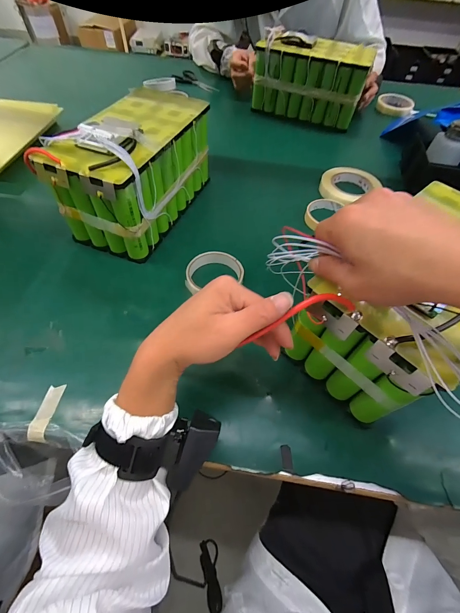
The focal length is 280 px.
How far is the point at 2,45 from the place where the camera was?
34.26 inches

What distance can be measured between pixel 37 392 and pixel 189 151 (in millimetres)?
424

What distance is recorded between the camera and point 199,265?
437mm

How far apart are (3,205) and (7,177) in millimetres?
93

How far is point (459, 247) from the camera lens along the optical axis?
0.540ft

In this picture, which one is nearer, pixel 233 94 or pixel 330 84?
pixel 330 84

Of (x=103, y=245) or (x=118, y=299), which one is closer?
(x=118, y=299)

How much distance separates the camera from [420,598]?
0.34 m

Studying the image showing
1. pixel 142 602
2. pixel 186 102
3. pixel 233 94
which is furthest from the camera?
pixel 233 94

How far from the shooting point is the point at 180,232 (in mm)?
506

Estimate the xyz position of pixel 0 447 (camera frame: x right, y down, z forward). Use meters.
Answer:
(-0.278, 0.170, 0.338)

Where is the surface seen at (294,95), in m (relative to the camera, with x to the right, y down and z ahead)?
(0.162, -0.532, 0.704)

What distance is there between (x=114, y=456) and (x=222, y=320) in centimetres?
14.4

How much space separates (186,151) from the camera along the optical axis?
466 millimetres

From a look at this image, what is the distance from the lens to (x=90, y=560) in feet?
0.70

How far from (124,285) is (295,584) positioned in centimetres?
46.7

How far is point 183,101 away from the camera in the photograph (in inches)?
18.66

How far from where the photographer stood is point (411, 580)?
0.36 metres

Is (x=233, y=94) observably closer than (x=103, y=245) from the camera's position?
No

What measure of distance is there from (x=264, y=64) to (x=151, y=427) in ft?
2.73

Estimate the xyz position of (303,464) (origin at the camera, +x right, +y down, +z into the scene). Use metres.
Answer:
(0.080, 0.171, 0.302)

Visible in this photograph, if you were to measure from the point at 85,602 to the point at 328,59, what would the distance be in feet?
3.03

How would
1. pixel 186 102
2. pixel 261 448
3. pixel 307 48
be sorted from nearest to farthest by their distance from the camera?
1. pixel 261 448
2. pixel 186 102
3. pixel 307 48
